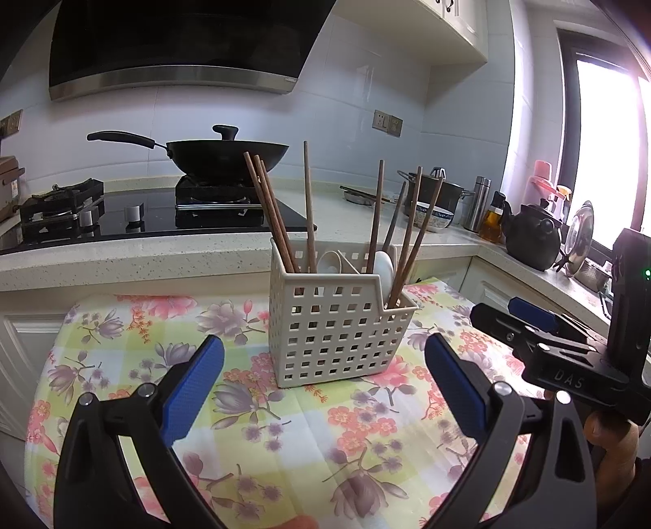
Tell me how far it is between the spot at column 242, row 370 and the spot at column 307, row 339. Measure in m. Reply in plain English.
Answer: Around 0.10 metres.
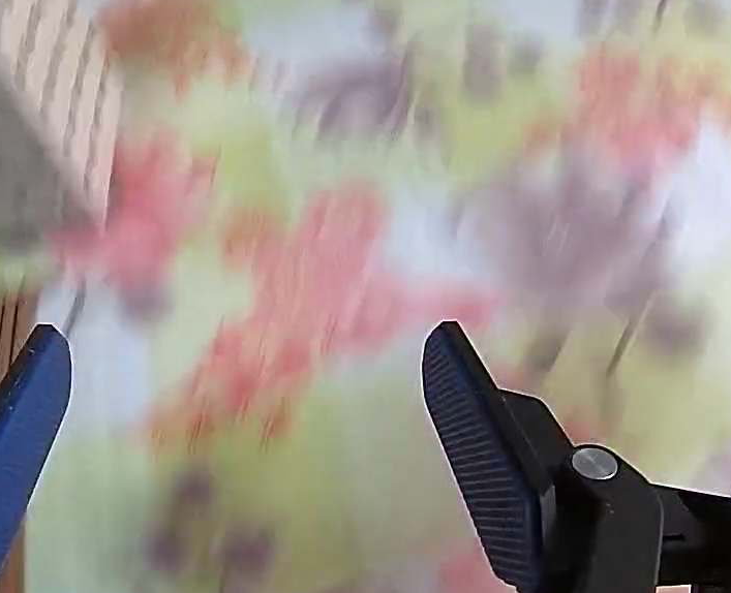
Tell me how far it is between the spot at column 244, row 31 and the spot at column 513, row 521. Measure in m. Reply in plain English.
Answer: Around 0.26 metres.
